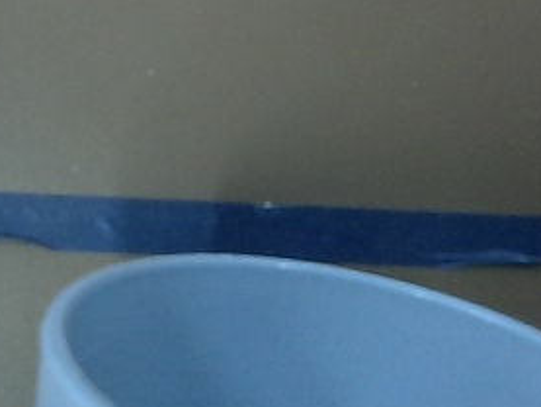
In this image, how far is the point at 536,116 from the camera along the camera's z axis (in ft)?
0.521

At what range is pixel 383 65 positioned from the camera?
15.7cm

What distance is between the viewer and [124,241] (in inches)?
6.33

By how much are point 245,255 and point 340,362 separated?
0.92 inches

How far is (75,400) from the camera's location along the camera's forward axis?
0.371 ft

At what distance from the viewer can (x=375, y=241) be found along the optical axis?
16.2 cm

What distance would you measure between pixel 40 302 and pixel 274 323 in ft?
0.144

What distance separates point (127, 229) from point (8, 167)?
0.078 ft

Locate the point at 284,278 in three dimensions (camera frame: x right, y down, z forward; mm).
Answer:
(2, 12, 150)

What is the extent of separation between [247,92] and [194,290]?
0.117 ft

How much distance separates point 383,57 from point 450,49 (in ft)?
0.037

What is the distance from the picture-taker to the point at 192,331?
14.7cm

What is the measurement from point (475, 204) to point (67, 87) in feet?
0.244

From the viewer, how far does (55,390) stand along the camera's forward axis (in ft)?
0.395

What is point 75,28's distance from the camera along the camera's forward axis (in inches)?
6.09

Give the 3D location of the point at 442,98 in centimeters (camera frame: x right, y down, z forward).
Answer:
(3.0, -1.8, 15.8)

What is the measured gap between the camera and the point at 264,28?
15.5 centimetres

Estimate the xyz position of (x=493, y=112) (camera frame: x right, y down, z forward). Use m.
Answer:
(0.038, -0.016, 0.158)
